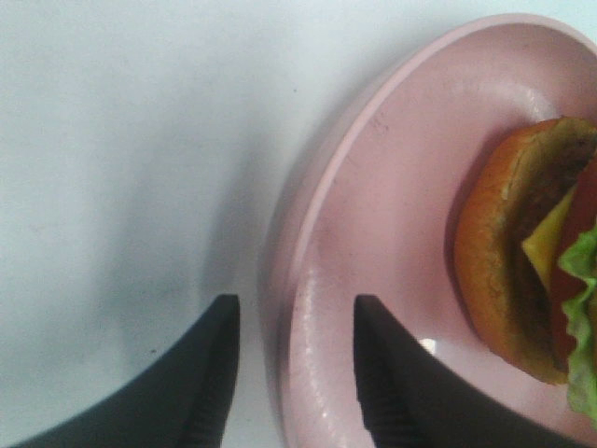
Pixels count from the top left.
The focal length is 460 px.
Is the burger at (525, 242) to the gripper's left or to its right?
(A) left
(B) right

B

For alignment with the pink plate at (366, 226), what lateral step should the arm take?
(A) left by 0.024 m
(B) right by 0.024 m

B

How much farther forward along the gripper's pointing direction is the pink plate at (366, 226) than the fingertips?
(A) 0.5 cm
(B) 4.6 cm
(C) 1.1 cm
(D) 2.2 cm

B

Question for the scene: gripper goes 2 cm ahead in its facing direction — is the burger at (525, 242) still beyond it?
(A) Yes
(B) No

A

